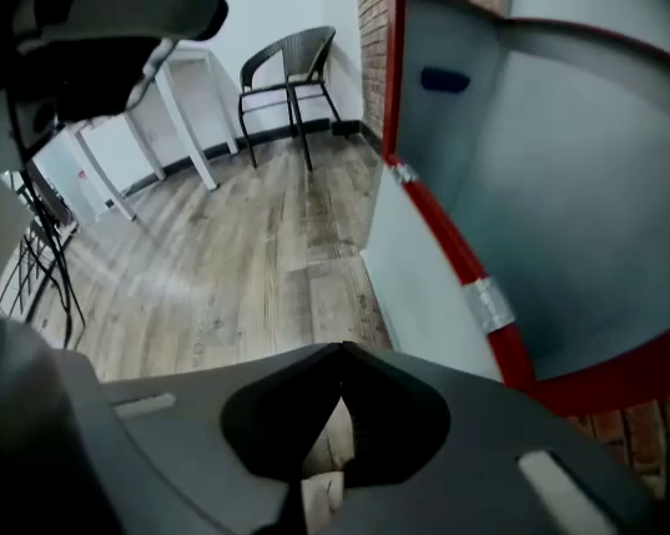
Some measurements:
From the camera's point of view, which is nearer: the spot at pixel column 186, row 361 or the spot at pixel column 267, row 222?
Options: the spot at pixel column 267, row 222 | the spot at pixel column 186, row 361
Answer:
the spot at pixel column 186, row 361
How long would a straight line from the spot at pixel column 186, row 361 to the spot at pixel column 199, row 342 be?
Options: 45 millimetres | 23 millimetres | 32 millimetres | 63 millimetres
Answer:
63 millimetres
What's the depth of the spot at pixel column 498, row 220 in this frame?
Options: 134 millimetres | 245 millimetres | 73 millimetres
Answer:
245 millimetres
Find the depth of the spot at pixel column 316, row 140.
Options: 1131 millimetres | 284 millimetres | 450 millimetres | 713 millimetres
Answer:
1131 millimetres
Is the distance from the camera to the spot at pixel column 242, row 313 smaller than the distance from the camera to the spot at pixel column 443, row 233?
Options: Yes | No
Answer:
No
